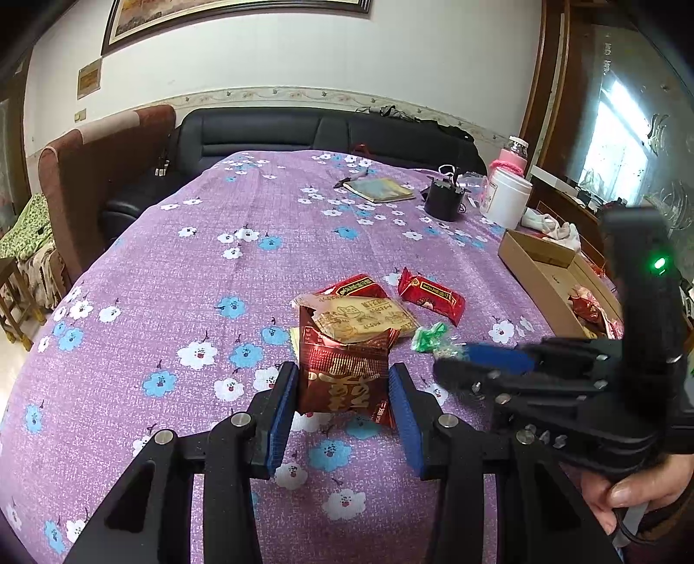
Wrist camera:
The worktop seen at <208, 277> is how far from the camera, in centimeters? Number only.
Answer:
21.2
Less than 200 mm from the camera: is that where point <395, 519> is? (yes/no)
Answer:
Yes.
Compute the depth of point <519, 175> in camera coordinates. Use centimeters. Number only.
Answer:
45.1
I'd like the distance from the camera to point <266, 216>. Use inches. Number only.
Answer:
12.0
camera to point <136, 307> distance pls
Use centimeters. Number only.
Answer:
16.9
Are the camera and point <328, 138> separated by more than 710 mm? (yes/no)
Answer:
Yes.
